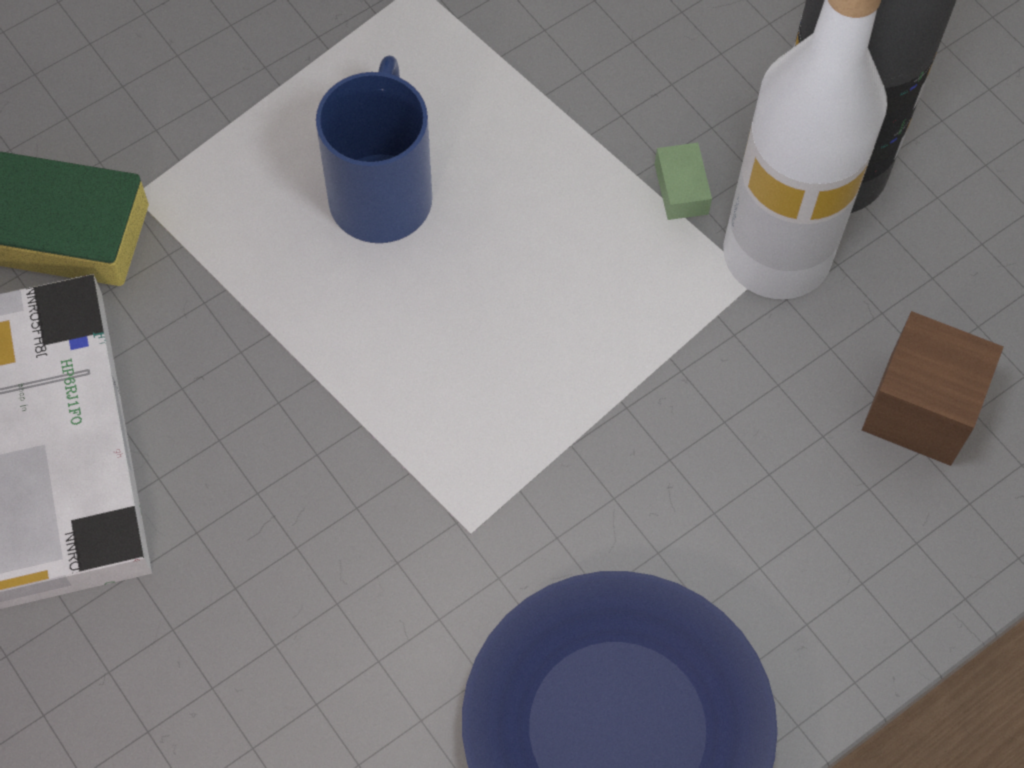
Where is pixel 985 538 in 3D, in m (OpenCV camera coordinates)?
(0.306, 0.100, 1.147)

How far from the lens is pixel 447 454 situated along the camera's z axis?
1165mm

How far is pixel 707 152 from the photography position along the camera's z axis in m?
1.270

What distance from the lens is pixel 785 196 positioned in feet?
3.616

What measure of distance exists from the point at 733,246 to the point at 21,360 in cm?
47.8

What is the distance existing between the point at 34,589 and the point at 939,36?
654mm

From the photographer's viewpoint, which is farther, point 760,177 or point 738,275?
point 738,275

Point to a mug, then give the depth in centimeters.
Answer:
(375, 134), 123.5 centimeters

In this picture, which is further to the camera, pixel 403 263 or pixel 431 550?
pixel 403 263

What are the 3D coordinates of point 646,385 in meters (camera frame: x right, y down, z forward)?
(0.090, 0.001, 1.191)

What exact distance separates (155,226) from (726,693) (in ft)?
1.663

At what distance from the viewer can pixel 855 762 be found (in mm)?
1710

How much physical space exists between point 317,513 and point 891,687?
379 millimetres

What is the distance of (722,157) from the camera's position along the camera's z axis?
1.269 metres

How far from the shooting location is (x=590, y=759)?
1.079 m

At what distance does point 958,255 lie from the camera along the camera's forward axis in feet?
4.056

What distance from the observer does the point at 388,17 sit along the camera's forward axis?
4.312 feet
